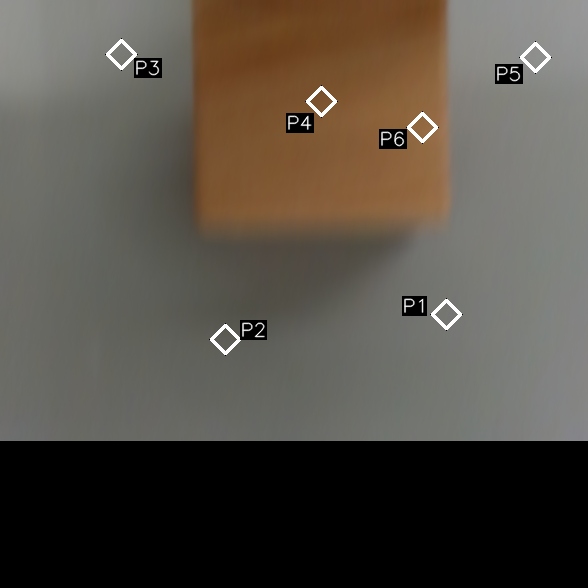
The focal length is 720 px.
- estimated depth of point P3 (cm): 17.0
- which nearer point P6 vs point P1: point P6
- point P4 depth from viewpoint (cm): 11.5
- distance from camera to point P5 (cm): 16.2
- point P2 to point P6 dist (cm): 7.4
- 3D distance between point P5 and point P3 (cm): 9.5
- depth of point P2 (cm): 16.4
